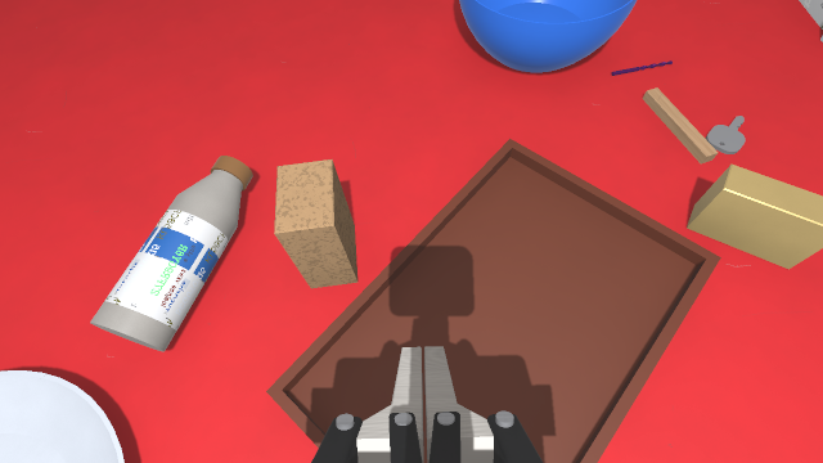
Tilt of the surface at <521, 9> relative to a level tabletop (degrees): 1
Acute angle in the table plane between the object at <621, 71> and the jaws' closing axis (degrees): 11
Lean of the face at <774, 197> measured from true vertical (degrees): 90
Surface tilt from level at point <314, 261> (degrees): 90
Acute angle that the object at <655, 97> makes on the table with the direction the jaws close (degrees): 71
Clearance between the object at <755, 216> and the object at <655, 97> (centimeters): 4.4
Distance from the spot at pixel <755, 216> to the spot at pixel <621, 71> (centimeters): 19.4
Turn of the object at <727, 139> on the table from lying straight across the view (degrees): 47
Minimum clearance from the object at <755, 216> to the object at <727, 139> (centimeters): 6.5
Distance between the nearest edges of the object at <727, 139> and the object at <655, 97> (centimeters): 0.8
